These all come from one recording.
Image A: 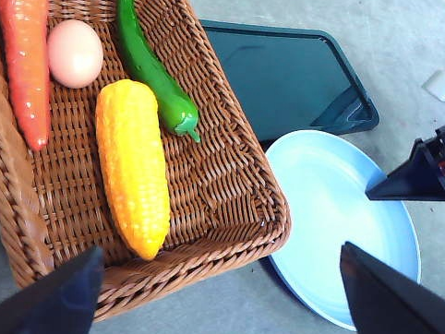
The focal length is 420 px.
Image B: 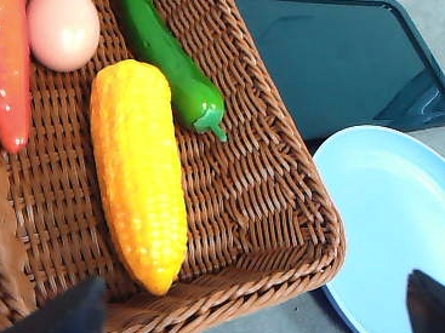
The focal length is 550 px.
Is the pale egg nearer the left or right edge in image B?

Left.

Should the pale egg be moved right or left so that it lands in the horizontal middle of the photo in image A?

Right.

